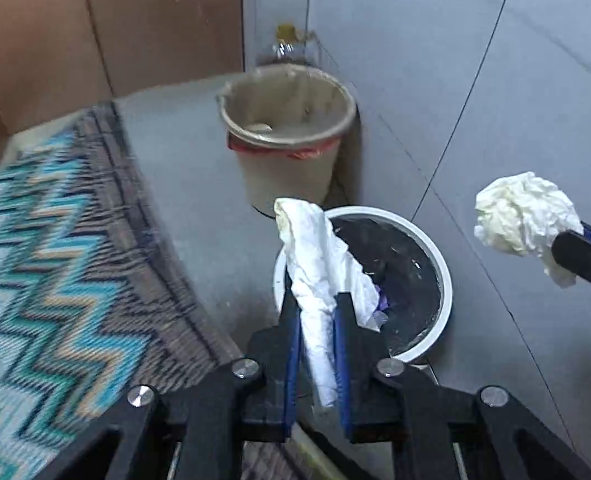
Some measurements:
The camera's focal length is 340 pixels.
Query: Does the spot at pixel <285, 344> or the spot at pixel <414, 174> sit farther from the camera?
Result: spot at pixel <414, 174>
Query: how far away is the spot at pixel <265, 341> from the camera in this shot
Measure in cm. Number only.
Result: 9.6
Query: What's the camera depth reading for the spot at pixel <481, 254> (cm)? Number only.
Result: 42.0
